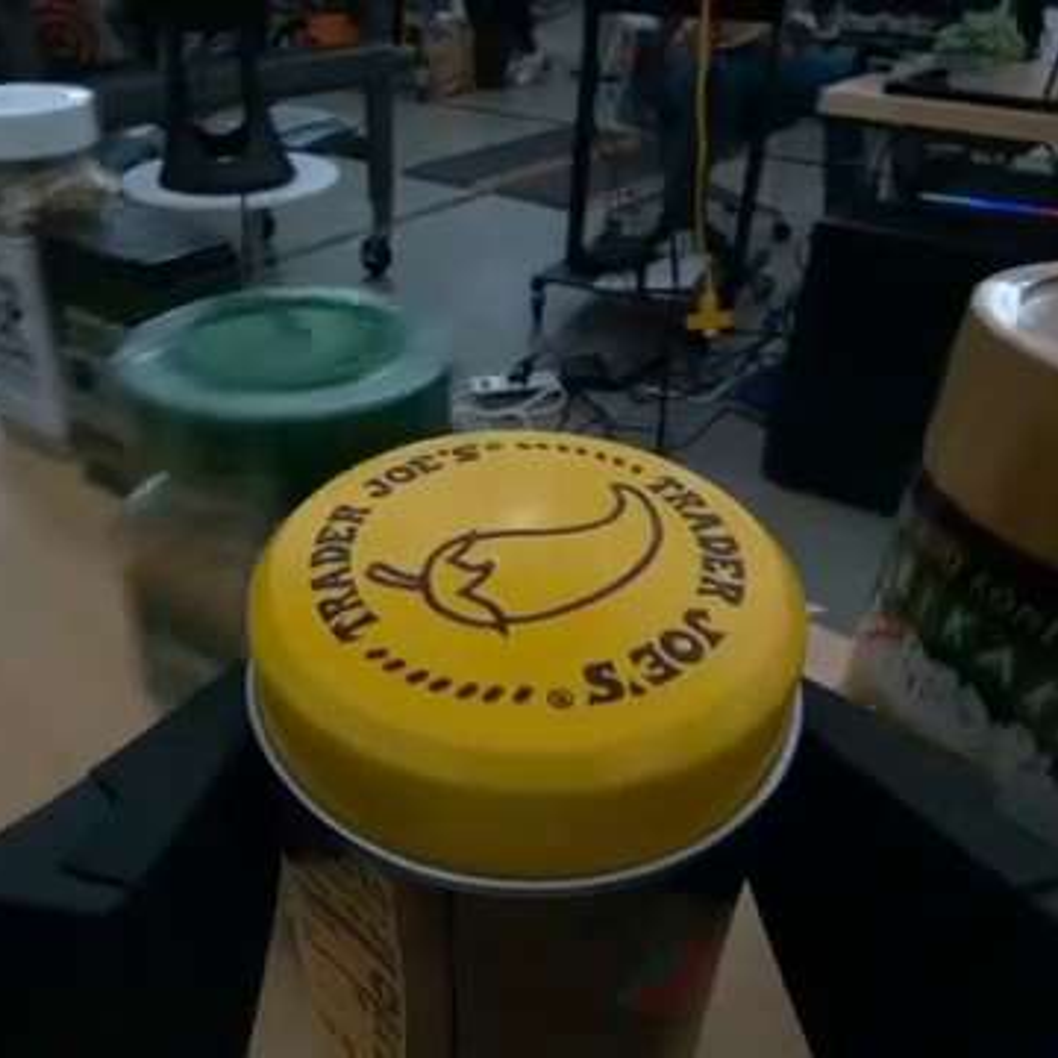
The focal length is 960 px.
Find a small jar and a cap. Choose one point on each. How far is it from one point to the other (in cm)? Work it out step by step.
Small jar: at (283, 380), depth: about 11.7 cm
Cap: at (527, 601), depth: about 7.6 cm
Difference in the image plane: about 3.5 cm
Depth difference = 11.7 - 7.6 = 4.1 cm
Straight-line distance = sqrt(difference in the image plane^2 + depth difference^2) = sqrt(3.5^2 + 4.1^2) = 5.4 cm
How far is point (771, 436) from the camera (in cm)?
206.4
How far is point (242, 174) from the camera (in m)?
1.617
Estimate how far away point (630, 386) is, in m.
2.335
